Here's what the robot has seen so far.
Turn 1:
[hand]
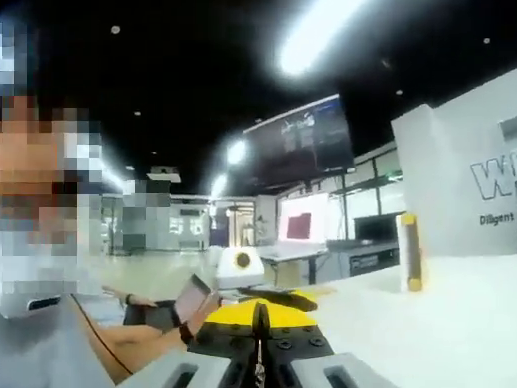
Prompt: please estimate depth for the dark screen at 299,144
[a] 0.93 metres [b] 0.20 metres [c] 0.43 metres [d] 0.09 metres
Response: [a] 0.93 metres

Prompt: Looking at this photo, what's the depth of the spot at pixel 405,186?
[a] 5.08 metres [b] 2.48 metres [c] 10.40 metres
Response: [b] 2.48 metres

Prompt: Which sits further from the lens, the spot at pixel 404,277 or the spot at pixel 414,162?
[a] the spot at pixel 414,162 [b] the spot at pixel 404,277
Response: [a] the spot at pixel 414,162

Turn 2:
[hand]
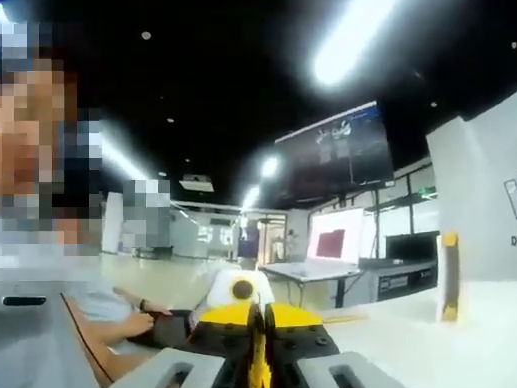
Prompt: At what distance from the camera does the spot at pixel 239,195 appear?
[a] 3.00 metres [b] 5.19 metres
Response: [b] 5.19 metres

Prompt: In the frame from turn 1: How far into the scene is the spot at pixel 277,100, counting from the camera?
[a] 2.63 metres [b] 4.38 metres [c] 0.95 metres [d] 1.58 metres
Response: [a] 2.63 metres

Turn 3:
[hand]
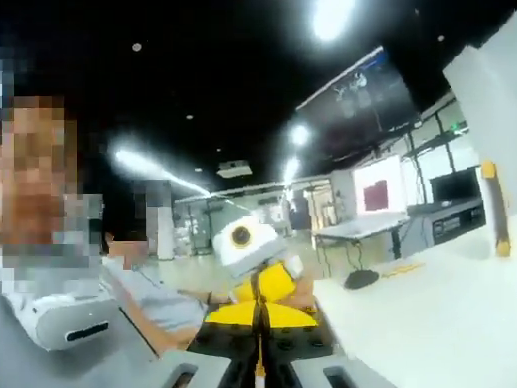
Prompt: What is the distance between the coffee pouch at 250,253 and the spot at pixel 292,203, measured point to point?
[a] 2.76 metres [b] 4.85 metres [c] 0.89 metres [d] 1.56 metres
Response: [b] 4.85 metres

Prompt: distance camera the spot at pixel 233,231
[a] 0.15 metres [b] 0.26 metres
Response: [b] 0.26 metres

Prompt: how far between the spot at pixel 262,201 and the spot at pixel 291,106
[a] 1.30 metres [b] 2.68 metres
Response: [b] 2.68 metres

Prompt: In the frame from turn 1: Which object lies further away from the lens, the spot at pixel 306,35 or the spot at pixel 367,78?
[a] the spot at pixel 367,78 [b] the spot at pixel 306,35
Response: [a] the spot at pixel 367,78

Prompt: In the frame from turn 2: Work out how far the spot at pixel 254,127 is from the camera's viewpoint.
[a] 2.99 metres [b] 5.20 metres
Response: [a] 2.99 metres

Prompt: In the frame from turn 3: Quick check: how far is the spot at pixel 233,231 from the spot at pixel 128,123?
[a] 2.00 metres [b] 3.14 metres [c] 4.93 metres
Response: [b] 3.14 metres

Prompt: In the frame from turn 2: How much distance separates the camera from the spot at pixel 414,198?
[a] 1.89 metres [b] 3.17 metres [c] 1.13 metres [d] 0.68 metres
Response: [b] 3.17 metres

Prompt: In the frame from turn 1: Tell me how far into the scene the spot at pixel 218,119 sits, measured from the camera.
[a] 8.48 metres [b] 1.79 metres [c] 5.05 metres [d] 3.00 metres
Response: [d] 3.00 metres

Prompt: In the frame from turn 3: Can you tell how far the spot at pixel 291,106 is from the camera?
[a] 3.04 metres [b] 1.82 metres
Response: [a] 3.04 metres

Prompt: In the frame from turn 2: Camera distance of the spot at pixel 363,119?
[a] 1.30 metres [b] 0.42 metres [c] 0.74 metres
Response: [c] 0.74 metres

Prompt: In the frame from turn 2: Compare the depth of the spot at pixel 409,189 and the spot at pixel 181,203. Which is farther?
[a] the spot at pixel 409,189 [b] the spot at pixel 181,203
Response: [b] the spot at pixel 181,203

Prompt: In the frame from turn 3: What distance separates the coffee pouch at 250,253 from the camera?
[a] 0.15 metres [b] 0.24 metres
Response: [b] 0.24 metres

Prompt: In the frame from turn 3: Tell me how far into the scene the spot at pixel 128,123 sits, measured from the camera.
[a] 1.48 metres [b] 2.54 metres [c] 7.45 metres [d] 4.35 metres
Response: [b] 2.54 metres

